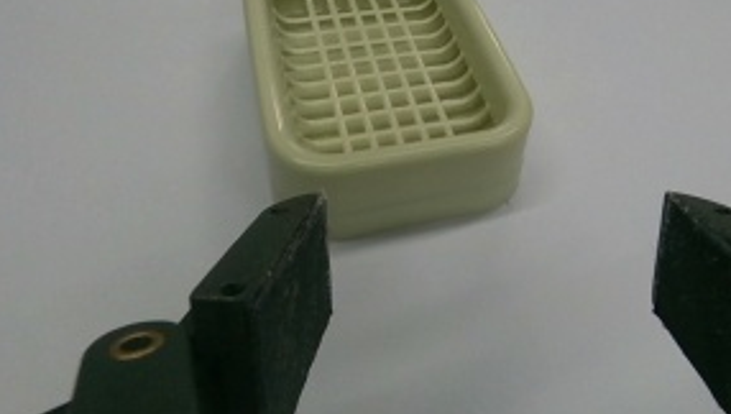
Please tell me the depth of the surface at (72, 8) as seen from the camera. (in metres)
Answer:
0.258
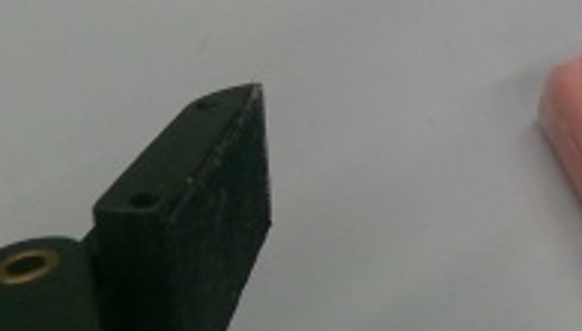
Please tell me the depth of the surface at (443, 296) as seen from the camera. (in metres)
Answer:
0.173
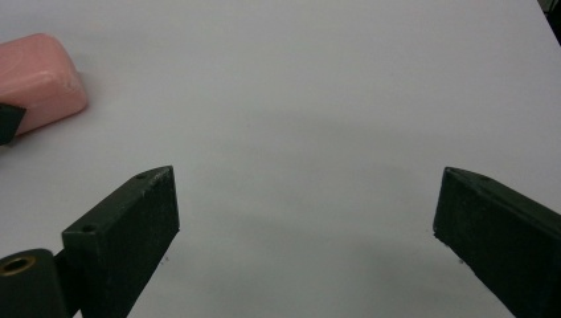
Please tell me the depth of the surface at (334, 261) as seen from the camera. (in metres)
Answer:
0.116
